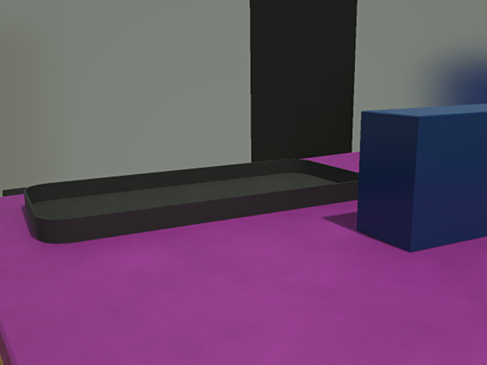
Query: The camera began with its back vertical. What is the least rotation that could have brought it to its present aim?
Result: 12°
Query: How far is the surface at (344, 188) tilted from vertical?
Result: 0°
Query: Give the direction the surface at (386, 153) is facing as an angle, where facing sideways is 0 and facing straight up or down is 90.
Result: 0°
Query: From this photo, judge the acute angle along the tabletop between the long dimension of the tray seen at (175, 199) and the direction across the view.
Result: 27°
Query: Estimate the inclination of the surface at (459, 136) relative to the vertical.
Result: 0°
